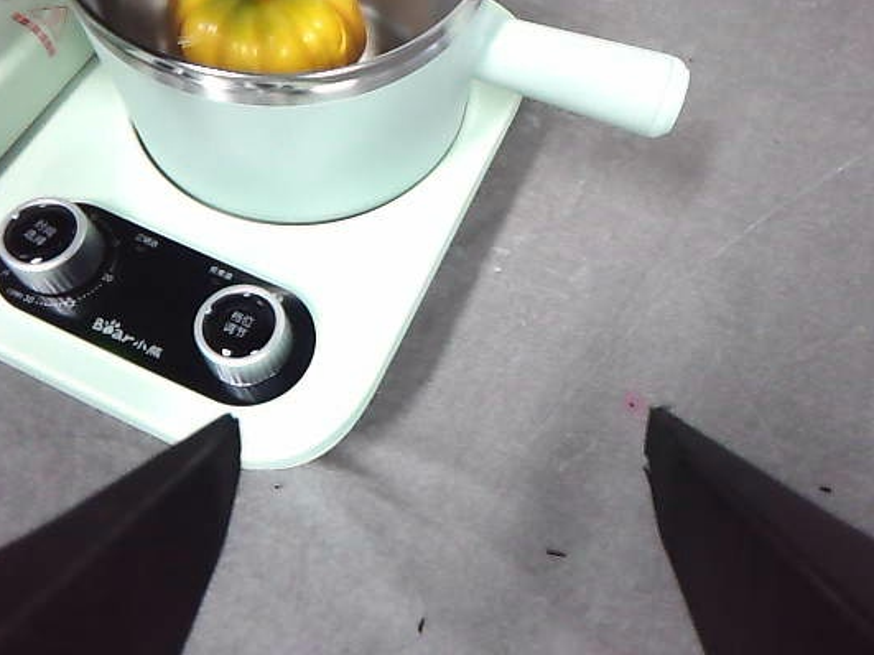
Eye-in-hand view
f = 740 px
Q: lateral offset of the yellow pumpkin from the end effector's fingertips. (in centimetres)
7.2 centimetres to the left
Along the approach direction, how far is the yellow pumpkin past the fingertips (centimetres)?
21.7 centimetres
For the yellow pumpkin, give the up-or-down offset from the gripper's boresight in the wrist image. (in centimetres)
5.9 centimetres up
